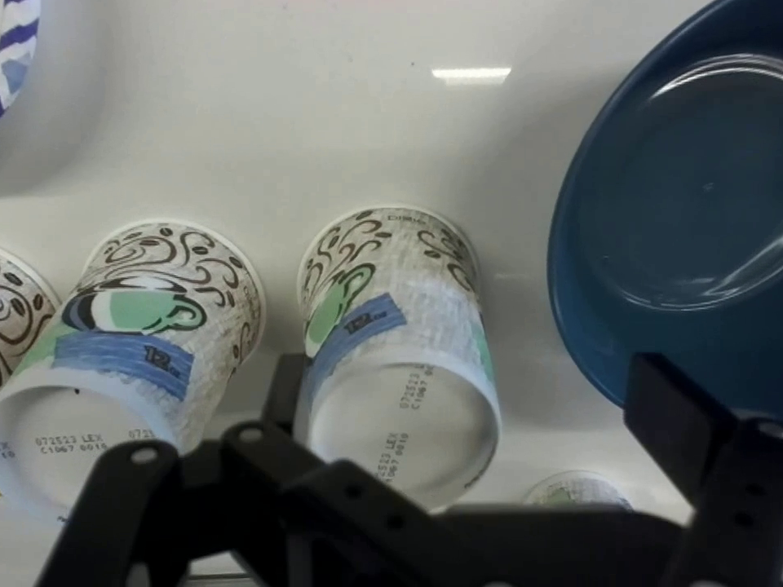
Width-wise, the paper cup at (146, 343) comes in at 6.3 cm.
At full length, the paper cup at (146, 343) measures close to 13.4 cm.
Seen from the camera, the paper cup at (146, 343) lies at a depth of 20.3 cm.
